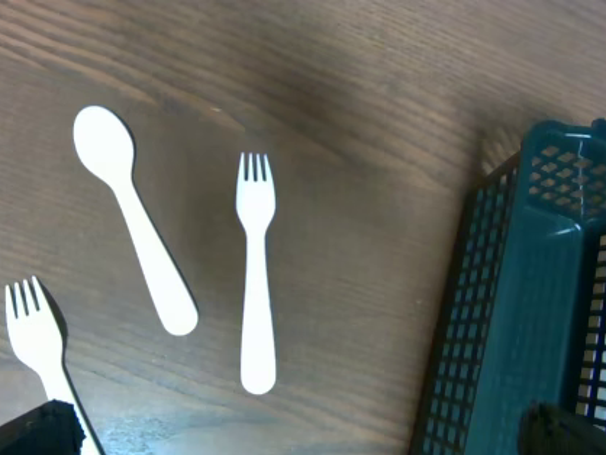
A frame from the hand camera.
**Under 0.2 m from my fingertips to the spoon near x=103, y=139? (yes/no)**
no

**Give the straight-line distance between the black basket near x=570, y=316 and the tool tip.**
about 32.7 cm

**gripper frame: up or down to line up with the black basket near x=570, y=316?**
down

